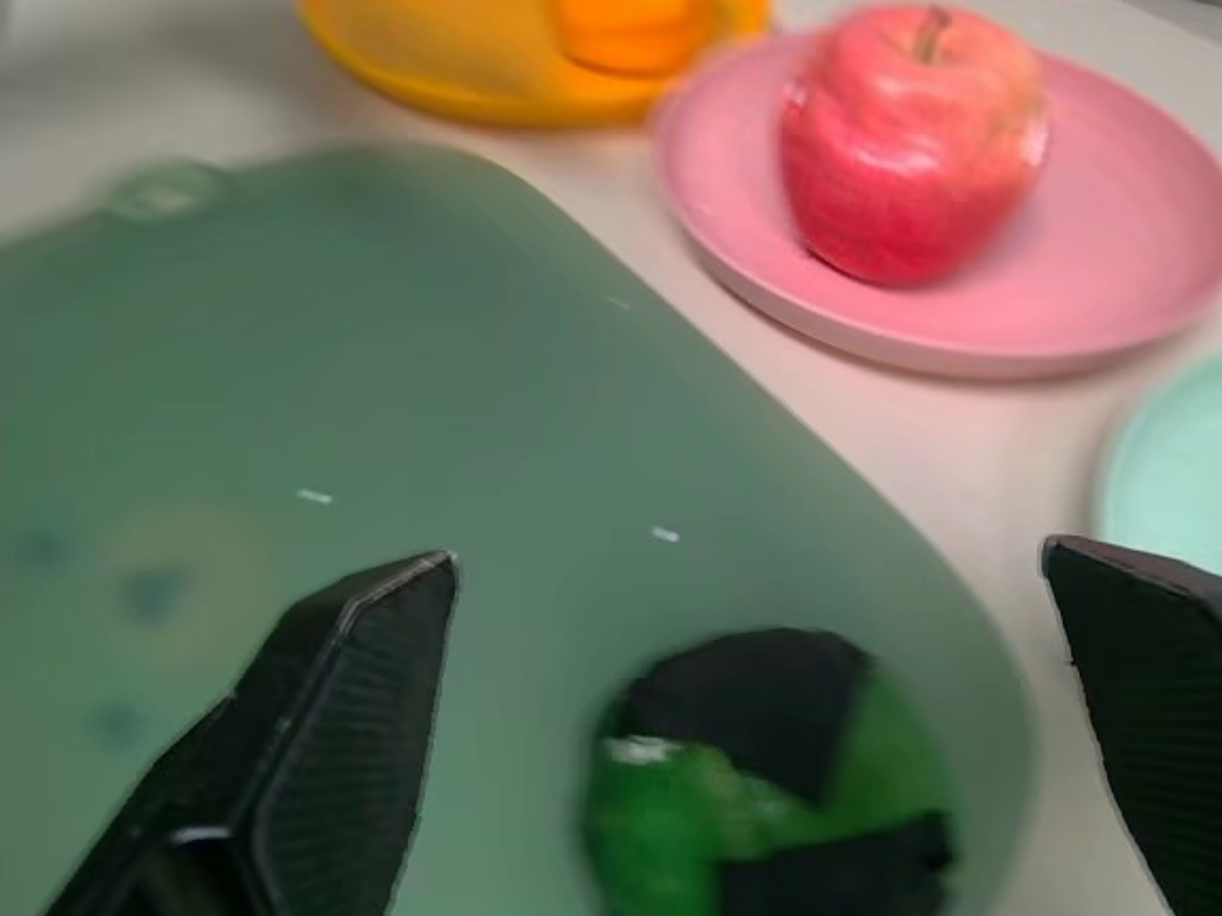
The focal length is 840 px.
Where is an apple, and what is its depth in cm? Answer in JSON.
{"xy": [912, 134], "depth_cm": 22.6}
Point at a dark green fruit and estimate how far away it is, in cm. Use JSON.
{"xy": [766, 815], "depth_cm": 12.4}
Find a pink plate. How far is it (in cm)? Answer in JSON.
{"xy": [1127, 230], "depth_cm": 28.3}
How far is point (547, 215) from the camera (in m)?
0.282
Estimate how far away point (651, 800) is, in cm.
12.7
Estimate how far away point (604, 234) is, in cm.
28.0
